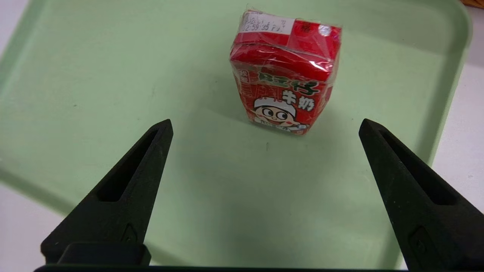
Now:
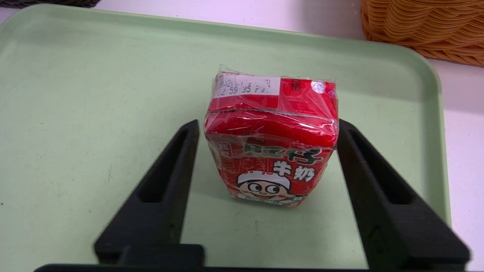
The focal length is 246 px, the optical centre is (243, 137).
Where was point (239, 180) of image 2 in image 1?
[255, 105]
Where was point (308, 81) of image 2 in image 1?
[317, 25]
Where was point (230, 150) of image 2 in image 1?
[248, 77]
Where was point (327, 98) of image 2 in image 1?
[330, 41]
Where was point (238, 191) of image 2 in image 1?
[255, 115]
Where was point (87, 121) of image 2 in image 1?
[135, 44]
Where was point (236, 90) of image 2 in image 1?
[257, 27]
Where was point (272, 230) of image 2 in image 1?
[279, 151]
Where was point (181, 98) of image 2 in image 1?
[215, 30]
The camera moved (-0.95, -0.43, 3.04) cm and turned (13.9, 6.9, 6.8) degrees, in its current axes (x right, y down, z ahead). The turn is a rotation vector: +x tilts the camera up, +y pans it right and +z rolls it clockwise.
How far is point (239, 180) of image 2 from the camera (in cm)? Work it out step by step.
Match in image 1: (255, 105)
Lens distortion: small
Without the rotation = (255, 105) rotated by (-13.9, -6.9, -6.8) degrees = (225, 165)
Disparity in y = 165 - 180 = -15 px
Pixels from centre = 165 - 137 = 28 px
Depth = (focal length * move down - pixels from centre * move ahead) / disparity = (246 * (-0.43) - 28 * 3.04) / (-15) = (-105.78 - 85.12) / (-15) = -190.9 / (-15) = 12.7 cm
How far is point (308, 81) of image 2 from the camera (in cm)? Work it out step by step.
Match in image 1: (317, 25)
Lens distortion: small
Without the rotation = (317, 25) rotated by (-13.9, -6.9, -6.8) degrees = (272, 87)
Disparity in x = 272 - 308 = -36 px
Pixels from centre = 272 - 243 = 29 px
Depth = (focal length * move right - pixels from centre * move ahead) / disparity = (246 * (-0.95) - 29 * 3.04) / (-36) = (-233.7 - 88.16) / (-36) = -321.86 / (-36) = 8.9 cm
